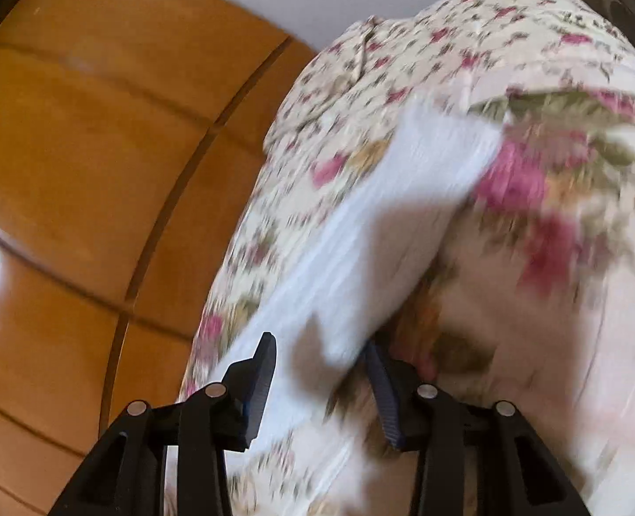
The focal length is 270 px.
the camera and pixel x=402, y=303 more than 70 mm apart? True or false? true
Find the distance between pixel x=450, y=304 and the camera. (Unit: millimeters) ~101 mm
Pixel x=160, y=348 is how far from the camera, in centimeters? ~43.4 cm
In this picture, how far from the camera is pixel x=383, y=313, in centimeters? ~12.5 cm
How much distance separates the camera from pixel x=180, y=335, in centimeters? ~45.7 cm
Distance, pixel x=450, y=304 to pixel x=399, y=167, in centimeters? ~9.8 cm
